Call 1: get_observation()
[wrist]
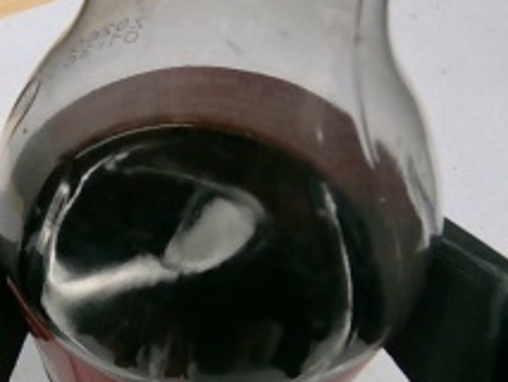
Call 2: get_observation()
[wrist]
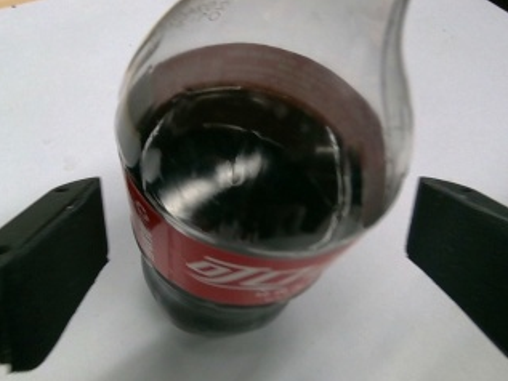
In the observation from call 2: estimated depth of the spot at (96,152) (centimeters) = 18
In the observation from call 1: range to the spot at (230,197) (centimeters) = 6
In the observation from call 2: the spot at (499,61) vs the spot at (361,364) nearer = spot at (361,364)
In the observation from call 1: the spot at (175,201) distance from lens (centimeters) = 6
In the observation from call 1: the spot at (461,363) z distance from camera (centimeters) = 9
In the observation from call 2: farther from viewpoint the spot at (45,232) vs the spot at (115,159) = spot at (115,159)
